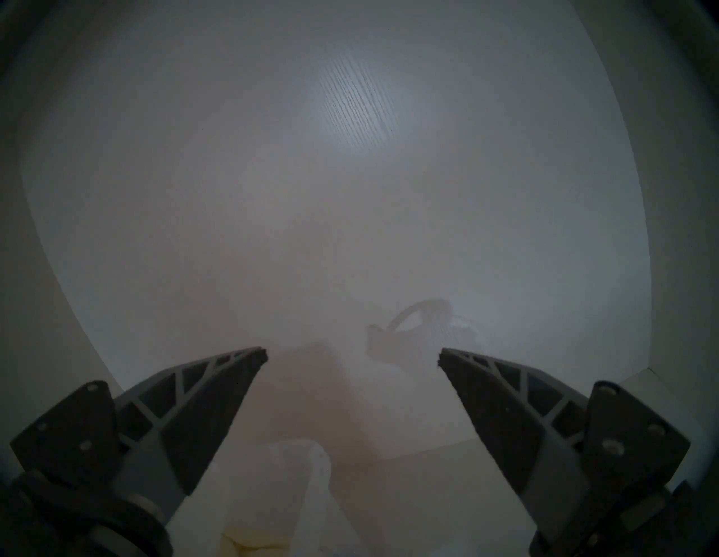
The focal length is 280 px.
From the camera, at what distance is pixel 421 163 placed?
1.011ft

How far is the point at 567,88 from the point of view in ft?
0.85

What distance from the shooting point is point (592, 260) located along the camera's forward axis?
1.036ft

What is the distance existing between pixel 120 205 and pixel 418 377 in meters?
0.52

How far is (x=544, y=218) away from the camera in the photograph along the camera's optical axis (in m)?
0.31

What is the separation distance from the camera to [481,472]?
0.36 m

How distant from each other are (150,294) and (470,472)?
0.58m

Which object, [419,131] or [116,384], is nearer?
[419,131]

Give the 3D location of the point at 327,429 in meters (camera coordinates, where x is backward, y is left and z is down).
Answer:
(-0.450, 0.047, 0.266)

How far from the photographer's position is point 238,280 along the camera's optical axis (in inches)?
14.99

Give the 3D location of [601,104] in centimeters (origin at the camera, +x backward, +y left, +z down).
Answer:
(-25.6, -29.7, -20.6)

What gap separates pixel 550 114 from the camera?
0.892ft

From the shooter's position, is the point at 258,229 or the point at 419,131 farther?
the point at 258,229

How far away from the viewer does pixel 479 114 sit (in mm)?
283

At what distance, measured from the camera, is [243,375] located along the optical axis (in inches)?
3.60

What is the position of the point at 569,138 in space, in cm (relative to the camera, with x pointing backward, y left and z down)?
(-27.7, -25.1, -16.0)

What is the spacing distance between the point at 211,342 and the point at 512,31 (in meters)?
0.59

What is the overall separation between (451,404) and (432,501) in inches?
5.77

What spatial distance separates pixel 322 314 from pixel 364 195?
17.2cm

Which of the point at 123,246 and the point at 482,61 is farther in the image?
the point at 123,246

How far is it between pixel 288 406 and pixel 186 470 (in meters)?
0.42

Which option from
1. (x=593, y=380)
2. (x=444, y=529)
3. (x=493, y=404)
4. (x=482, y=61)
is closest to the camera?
(x=493, y=404)

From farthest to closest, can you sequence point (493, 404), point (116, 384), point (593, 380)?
point (116, 384) → point (593, 380) → point (493, 404)
